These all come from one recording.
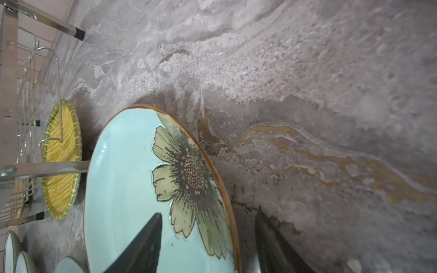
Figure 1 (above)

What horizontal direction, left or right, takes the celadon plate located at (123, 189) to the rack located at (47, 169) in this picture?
left
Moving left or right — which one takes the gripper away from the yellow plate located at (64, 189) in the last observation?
right
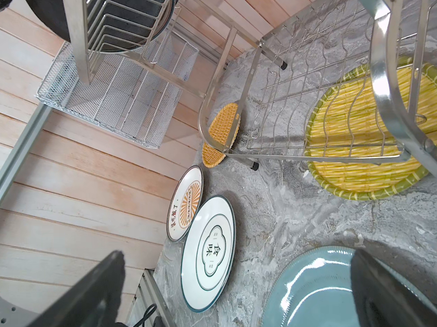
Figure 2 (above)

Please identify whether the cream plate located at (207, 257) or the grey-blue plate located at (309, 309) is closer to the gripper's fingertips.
the grey-blue plate
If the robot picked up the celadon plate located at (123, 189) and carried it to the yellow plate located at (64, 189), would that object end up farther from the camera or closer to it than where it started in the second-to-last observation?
farther
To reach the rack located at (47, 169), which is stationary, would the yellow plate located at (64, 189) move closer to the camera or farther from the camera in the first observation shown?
closer
